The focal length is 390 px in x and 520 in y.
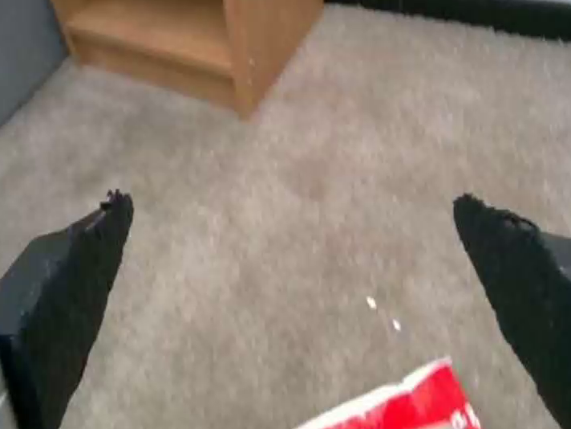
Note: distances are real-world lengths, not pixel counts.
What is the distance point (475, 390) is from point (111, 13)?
2.354 feet

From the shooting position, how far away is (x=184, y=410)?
371 mm

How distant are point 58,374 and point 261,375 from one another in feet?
1.053

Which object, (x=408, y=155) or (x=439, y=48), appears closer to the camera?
(x=408, y=155)

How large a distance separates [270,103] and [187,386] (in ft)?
1.205

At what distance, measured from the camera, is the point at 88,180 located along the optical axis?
55.9cm

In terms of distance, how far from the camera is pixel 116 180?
556mm

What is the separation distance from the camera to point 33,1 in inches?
25.92

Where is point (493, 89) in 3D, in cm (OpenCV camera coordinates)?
(31.3, -14.2, 60.8)

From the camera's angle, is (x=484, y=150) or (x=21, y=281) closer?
(x=21, y=281)

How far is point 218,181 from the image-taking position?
0.538m

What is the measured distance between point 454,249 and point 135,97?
533 mm

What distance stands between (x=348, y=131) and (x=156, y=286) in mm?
316

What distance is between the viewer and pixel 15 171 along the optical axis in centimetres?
58.3

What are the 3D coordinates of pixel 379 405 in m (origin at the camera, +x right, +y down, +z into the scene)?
(0.081, 0.124, 0.345)

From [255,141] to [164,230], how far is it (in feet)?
0.556

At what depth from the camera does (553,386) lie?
8.9 cm

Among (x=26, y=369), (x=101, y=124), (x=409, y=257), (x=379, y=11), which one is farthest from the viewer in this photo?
(x=379, y=11)

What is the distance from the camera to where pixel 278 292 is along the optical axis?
43.6 centimetres

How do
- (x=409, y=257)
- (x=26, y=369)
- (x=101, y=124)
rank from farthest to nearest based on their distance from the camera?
(x=101, y=124), (x=409, y=257), (x=26, y=369)

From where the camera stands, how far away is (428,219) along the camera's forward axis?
1.578ft

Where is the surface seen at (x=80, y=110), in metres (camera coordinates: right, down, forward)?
(-0.358, -0.136, 0.658)

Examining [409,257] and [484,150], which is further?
[484,150]
